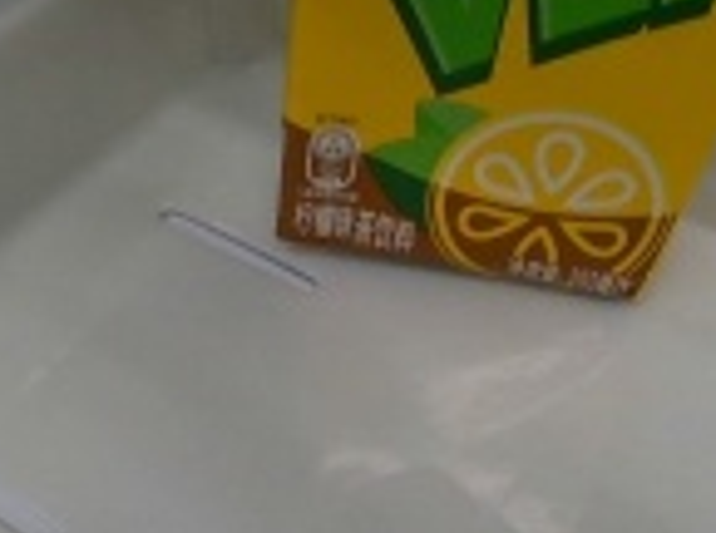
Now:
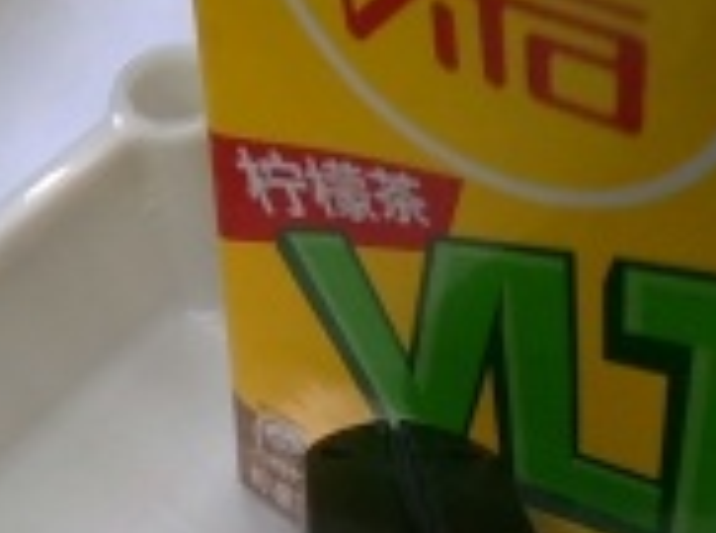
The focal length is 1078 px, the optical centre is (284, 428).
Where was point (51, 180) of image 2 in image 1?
out of view
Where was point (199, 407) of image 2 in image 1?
[242, 118]
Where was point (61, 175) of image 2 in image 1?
out of view
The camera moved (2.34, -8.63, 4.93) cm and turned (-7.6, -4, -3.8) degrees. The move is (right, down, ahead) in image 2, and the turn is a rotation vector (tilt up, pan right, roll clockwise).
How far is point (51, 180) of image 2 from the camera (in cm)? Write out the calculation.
In image 1: out of view, so can't triangulate
Depth by eye ≈ 13.2 cm
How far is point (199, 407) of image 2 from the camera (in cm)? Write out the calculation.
In image 1: (242, 118)
Lens distortion: small
With the camera's turn undone = (242, 118) rotated by (7.6, 4, 3.8) degrees = (344, -44)
Shift in y = -44 − 407 = -451 px
Pixels from centre = -44 − 428 = -472 px
Depth = (focal length × move down − pixels from centre × move ahead) / shift = (1078 × (-8.63) − (-472) × 4.93) / (-451) = (-9303.14 − (-2326.96)) / (-451) = -6976.18 / (-451) = 15.5 cm
